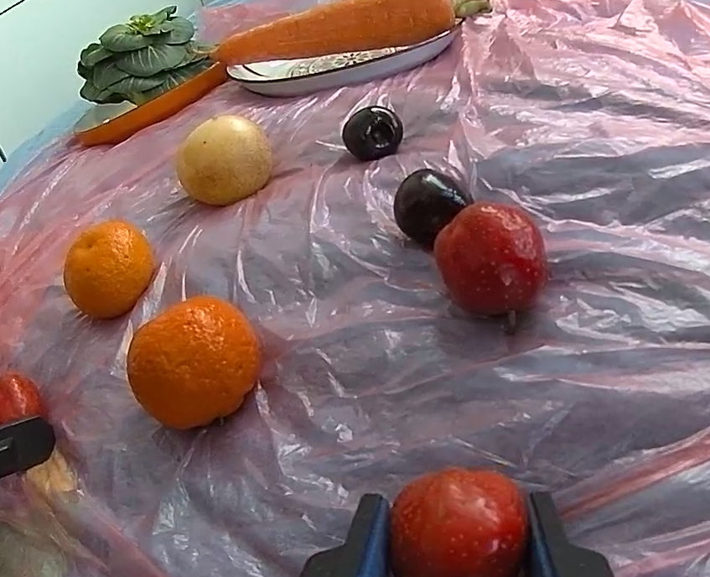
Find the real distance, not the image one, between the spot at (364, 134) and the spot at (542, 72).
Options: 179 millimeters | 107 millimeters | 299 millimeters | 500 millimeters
107 millimeters
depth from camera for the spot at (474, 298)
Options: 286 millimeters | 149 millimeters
149 millimeters
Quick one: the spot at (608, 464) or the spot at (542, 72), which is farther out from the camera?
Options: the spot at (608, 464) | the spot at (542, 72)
the spot at (542, 72)
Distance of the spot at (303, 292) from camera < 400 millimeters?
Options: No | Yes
Yes
